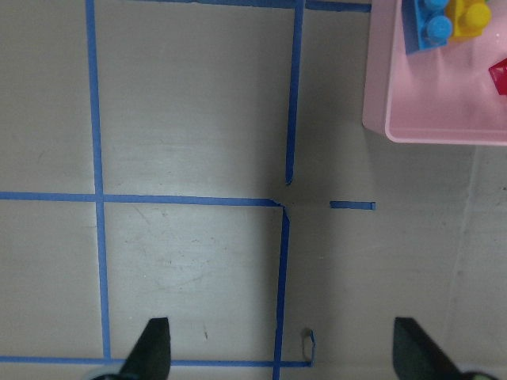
Measured from the fingertips in the gripper frame, the red block at 495,69 lies 276 mm right, 172 mm up and 306 mm forward.
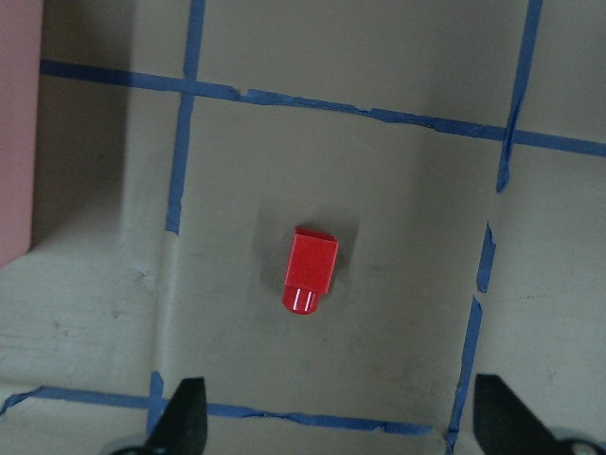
Measured from the fingertips in the gripper frame, the red block at 310,269 lies 9 mm left, 14 mm up and 141 mm forward.
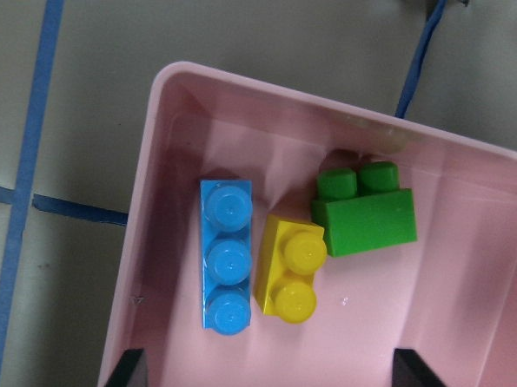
Measured from the fingertips in the gripper frame, the blue block at 226,200 lies 22 mm left, 54 mm up and 87 mm forward.
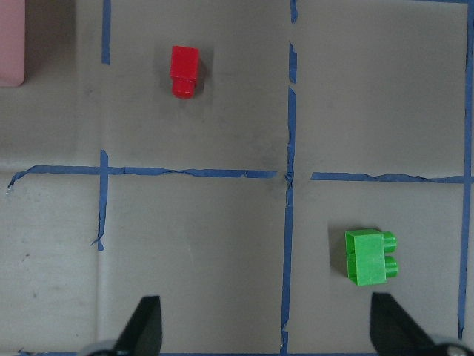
Measured from the fingertips in the gripper frame, the red block at 185,57 lies 75 mm left, 171 mm up and 267 mm forward.
